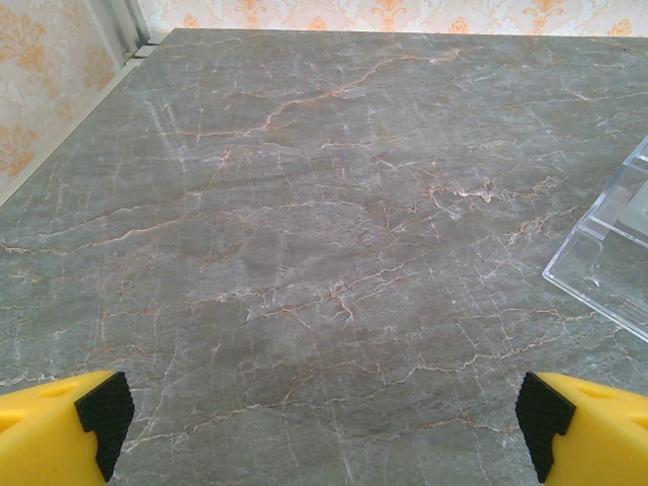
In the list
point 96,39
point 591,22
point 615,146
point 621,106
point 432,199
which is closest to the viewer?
point 432,199

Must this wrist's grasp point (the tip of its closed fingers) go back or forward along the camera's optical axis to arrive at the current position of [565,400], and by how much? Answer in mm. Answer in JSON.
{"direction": "back", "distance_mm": 17}

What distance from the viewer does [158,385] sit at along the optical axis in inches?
6.81

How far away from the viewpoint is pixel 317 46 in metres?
0.37

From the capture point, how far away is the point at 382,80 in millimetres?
323

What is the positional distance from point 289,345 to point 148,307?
75mm

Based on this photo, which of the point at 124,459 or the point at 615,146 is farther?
the point at 615,146

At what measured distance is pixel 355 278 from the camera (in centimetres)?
20.2

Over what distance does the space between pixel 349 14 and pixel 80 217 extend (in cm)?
31.6

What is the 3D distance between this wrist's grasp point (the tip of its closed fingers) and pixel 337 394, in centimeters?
7.8

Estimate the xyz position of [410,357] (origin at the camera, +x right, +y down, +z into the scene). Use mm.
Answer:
(40, 50, 174)

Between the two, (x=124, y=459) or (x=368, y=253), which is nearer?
(x=124, y=459)

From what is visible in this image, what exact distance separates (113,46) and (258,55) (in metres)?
0.18

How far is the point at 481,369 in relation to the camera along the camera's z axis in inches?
6.64

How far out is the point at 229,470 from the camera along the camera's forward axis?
15.0cm

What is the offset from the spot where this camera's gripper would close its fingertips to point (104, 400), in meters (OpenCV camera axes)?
(-0.046, -0.002, -0.010)

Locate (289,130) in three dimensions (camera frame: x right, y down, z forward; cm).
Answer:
(-2.2, -8.2, 28.7)

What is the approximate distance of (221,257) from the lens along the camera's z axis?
216mm

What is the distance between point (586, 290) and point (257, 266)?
162 mm

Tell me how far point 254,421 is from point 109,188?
0.18 metres

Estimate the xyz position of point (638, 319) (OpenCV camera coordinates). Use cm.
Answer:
(14.4, 3.4, 17.8)

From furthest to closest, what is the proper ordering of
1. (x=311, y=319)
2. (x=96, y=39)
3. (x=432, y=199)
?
(x=96, y=39) > (x=432, y=199) > (x=311, y=319)

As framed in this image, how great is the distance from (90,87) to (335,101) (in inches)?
10.89

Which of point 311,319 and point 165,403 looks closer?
point 165,403

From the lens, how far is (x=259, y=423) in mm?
160

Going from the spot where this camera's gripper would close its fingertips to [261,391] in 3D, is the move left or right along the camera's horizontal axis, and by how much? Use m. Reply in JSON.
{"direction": "left", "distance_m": 0.026}

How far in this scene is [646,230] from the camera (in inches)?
6.91
